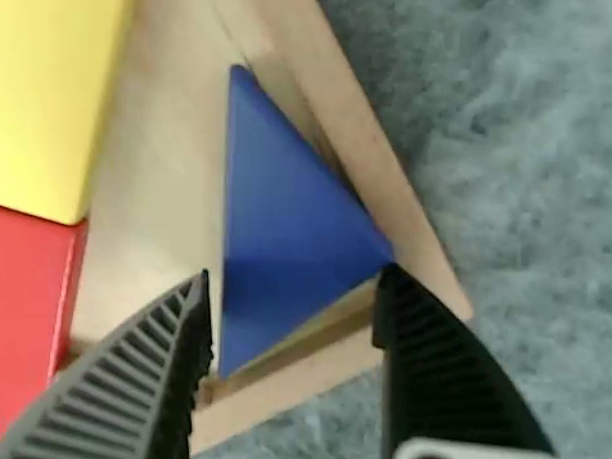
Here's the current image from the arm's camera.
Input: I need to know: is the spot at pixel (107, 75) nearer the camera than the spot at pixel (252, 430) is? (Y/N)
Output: Y.
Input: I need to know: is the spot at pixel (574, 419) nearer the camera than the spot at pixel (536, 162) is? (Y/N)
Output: N.
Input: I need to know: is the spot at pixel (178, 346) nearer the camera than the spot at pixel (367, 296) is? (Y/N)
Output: Y.
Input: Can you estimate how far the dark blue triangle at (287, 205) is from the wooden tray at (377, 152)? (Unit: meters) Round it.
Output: 0.02 meters.
